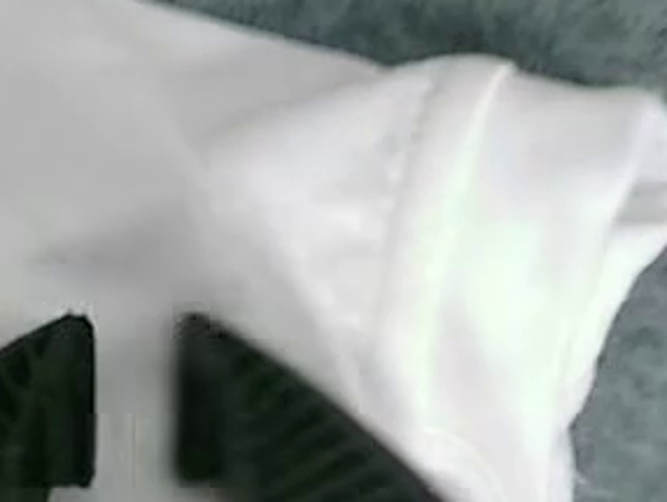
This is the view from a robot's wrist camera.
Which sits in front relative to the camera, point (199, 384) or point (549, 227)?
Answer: point (199, 384)
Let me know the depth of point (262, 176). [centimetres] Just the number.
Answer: 13.8
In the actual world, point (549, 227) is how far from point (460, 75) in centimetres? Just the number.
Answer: 2.3
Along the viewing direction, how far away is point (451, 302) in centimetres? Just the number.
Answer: 14.1
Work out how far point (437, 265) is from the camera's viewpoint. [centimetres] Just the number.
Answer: 14.1
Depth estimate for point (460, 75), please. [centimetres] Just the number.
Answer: 14.1
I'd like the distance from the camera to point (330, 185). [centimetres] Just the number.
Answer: 14.0
